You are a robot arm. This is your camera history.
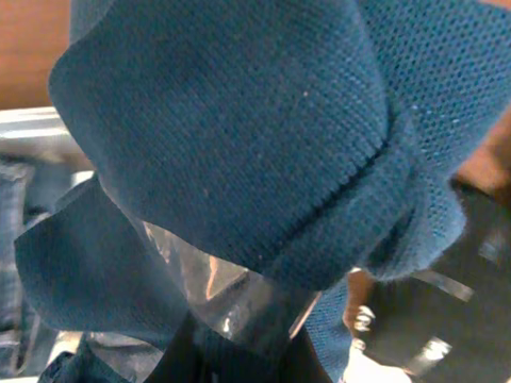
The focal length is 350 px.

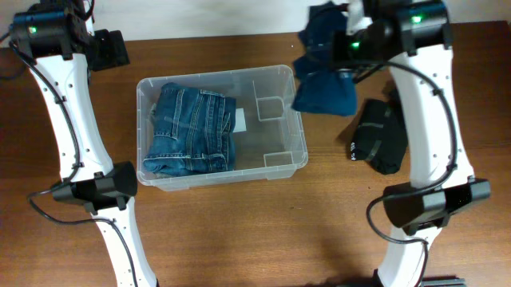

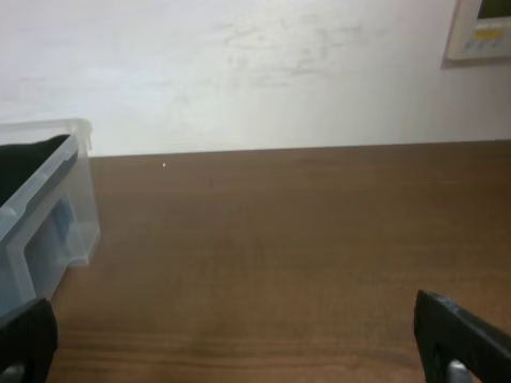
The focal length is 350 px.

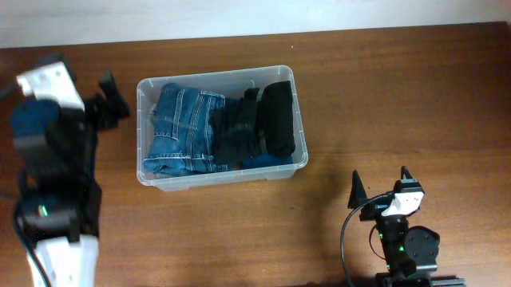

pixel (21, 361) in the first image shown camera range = 315 mm
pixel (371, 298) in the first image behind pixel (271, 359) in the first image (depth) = 273 mm
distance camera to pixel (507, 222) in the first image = 327 mm
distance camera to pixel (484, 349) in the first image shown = 313 mm
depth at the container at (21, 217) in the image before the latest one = 216 mm
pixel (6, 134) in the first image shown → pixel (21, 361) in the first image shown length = 221 mm
